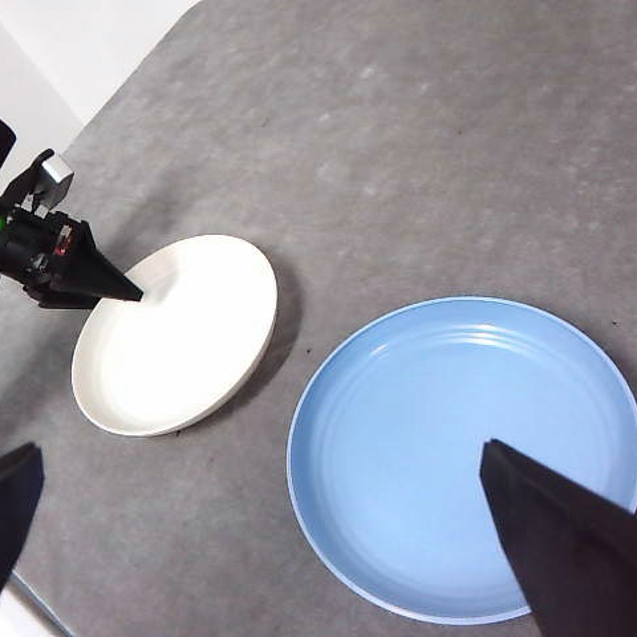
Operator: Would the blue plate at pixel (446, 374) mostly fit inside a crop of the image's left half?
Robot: No
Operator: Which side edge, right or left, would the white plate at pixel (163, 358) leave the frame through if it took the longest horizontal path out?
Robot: Right
